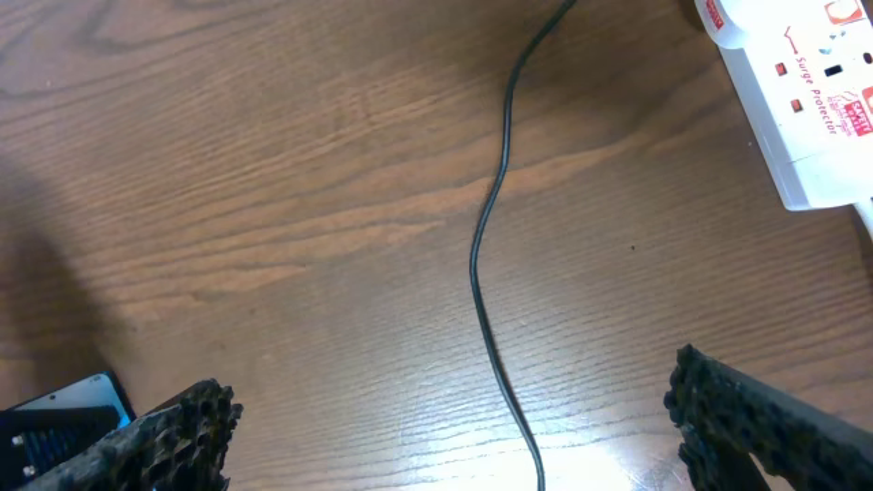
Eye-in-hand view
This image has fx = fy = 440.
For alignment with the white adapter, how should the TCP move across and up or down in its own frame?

Translate 19.9 cm right and 7.1 cm up.

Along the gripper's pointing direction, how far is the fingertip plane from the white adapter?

19.5 cm from the fingertips.

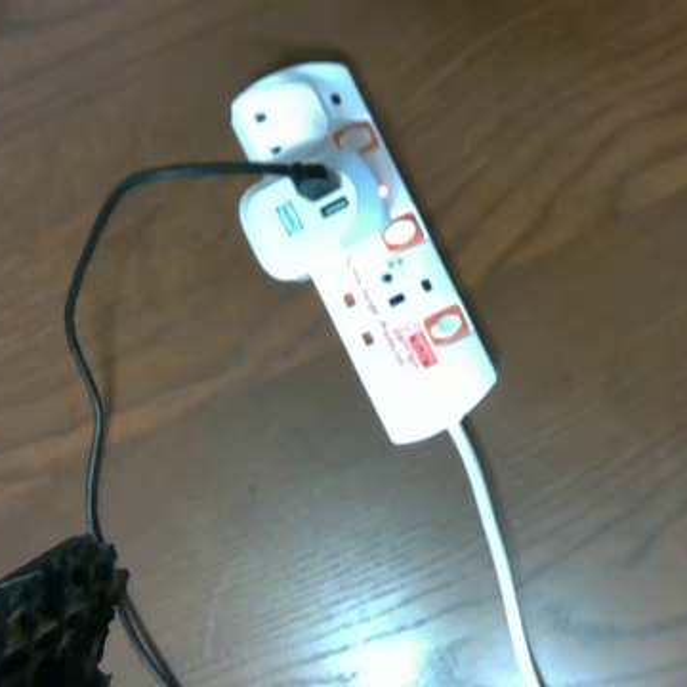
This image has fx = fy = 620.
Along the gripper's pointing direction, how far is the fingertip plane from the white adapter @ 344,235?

21.3 cm from the fingertips.

